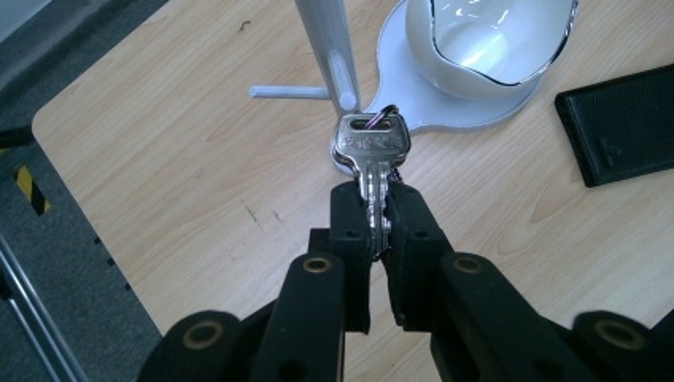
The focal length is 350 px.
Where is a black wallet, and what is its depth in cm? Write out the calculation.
Pixel: (615, 112)
Endpoints: (612, 79), (636, 175)
Size in pixels = sqrt((636 - 612)^2 + (175 - 79)^2) = 99 px
Physical size: about 9.1 cm
Depth = focal length * physical size / size in pixels = 350 * 9.1 / 99 = 32.2 cm
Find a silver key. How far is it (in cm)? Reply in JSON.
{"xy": [371, 148], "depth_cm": 12.5}
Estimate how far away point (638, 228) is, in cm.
30.8
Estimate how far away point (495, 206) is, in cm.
32.7
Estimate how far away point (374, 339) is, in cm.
32.0
